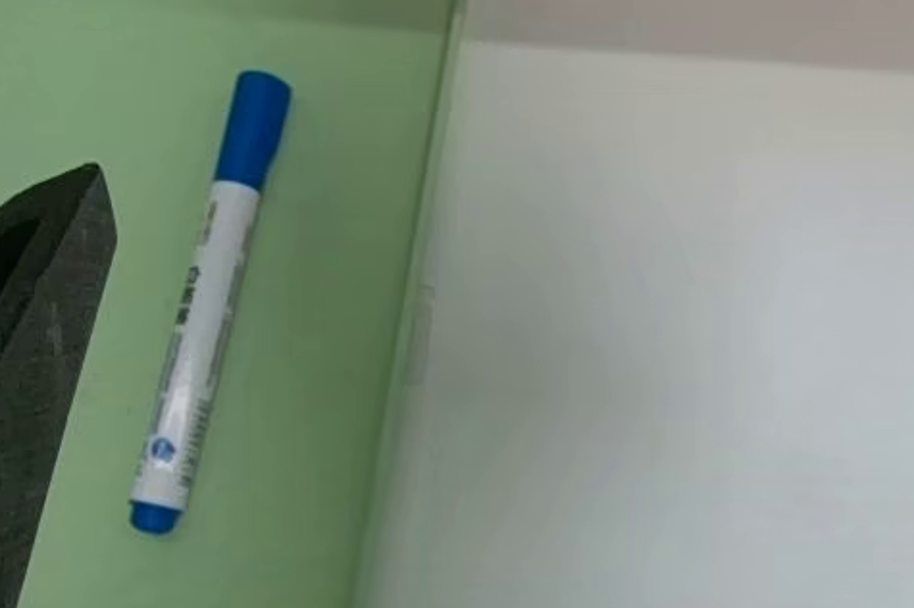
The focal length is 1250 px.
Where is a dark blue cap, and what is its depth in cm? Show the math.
Pixel: (256, 118)
Opposite edges: (240, 183), (268, 73)
Size in the image = sqrt((268 - 240)^2 + (183 - 73)^2) = 114 px
Actual size: about 3.7 cm
Depth = focal length * actual size / size in the image = 1250 * 3.7 / 114 = 40.6 cm
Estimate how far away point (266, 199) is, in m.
0.403
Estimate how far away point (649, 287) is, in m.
0.380
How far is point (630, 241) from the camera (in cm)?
38.6
